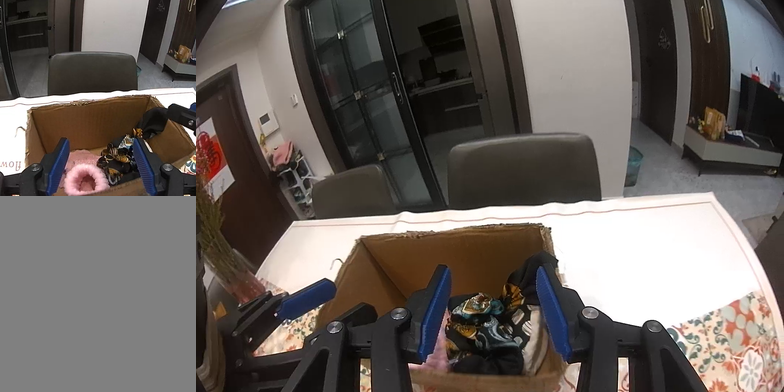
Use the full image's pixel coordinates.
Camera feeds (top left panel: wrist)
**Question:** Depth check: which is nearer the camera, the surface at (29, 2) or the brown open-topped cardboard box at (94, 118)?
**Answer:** The brown open-topped cardboard box at (94, 118).

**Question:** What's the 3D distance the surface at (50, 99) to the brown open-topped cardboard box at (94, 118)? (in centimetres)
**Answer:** 25.7 centimetres.

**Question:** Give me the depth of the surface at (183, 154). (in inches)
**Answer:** 7.3 inches.

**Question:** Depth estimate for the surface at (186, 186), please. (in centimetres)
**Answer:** 5.7 centimetres.

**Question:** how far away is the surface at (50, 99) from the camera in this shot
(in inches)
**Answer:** 18.0 inches.

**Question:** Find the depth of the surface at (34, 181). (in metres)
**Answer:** 0.063 metres.

